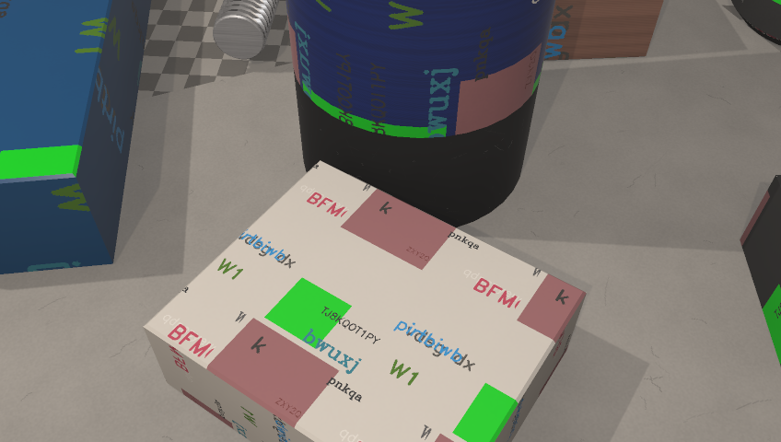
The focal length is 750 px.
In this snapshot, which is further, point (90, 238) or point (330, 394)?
point (90, 238)

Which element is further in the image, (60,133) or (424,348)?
(60,133)

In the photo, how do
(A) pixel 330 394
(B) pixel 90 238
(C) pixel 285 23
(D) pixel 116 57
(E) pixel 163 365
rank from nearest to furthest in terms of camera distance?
(A) pixel 330 394 < (E) pixel 163 365 < (B) pixel 90 238 < (D) pixel 116 57 < (C) pixel 285 23

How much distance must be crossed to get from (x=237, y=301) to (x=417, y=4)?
3.26 inches

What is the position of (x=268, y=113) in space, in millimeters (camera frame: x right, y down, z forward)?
(-44, -39, 272)

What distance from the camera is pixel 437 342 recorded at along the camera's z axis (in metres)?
0.176

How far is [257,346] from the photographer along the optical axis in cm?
17.4

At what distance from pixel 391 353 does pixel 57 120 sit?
11.7 centimetres

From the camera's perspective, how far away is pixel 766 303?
21.4cm

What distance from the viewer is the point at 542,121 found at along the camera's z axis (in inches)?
10.67

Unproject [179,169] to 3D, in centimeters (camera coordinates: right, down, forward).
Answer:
(-7.1, -1.7, 25.3)

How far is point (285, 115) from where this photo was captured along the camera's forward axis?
0.272 m

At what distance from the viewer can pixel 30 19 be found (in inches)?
9.59

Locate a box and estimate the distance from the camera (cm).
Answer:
[364,325], 17.9 cm

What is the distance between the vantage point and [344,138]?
21.4cm

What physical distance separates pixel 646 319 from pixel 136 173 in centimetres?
16.8

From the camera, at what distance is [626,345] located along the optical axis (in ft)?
0.685

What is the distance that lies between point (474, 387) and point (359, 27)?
0.294 ft
